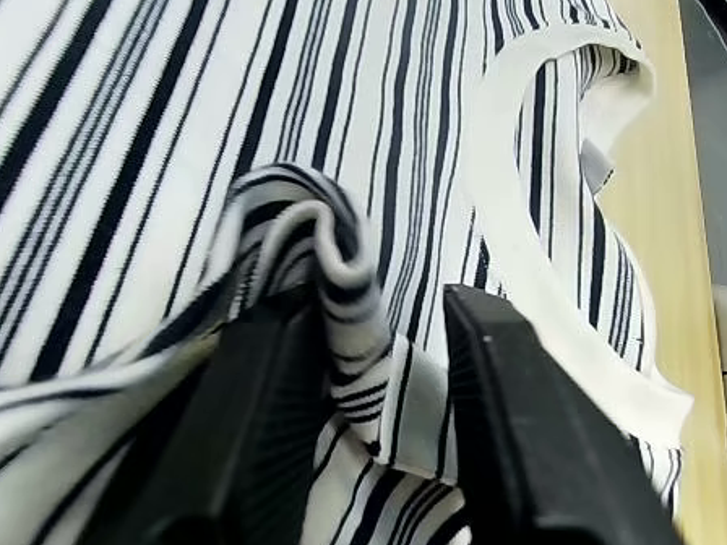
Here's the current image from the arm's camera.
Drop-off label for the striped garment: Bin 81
What's the distance from my viewpoint to the surface at (484, 339)? Answer in millimeters.
70 mm
is the surface at (390, 46) further away than 70 mm from cam
yes
Which sits closer to the camera, the surface at (632, 385) or the surface at (49, 257), in this frame?
the surface at (49, 257)
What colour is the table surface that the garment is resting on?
It is a light yellowish wood colour.
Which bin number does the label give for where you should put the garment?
Bin 81
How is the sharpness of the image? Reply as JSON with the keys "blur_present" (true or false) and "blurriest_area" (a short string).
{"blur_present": true, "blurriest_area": "the gripper fingers and nearby fabric in the foreground"}
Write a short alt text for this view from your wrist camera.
Black gripper fingers around a bunched-up fold of a striped garment spread on a table.
